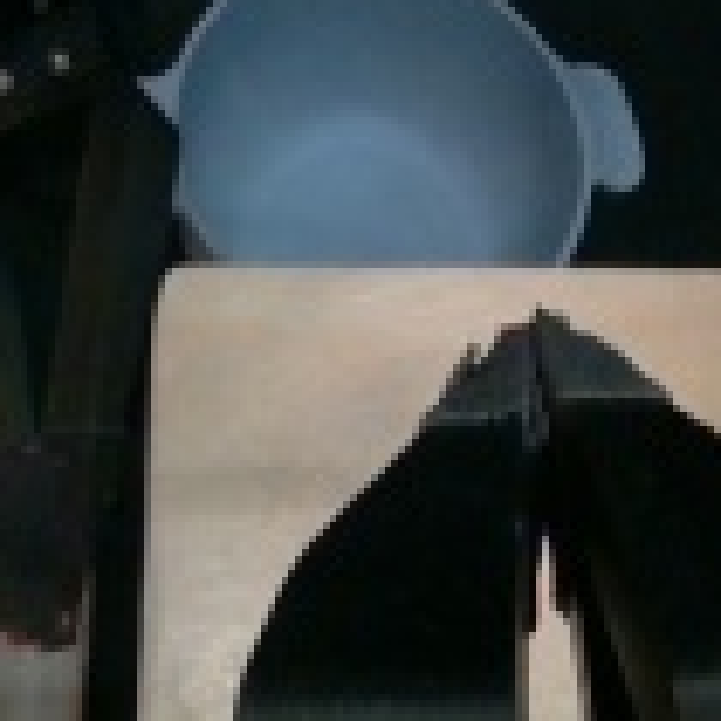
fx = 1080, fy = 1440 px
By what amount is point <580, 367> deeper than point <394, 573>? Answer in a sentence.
Point <580, 367> is 3.2 cm farther back.

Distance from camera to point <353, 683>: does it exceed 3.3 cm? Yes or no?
Yes

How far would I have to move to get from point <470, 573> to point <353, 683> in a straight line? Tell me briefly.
About 1.4 cm, straight-line.

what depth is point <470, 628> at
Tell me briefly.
8.1 cm, roughly.

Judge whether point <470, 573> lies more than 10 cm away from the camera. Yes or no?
No

